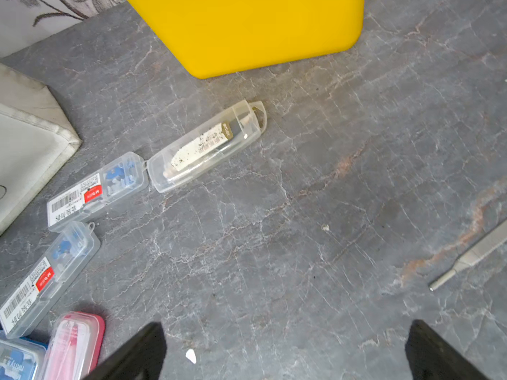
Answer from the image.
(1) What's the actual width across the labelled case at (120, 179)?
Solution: Best guess: 1.8 inches.
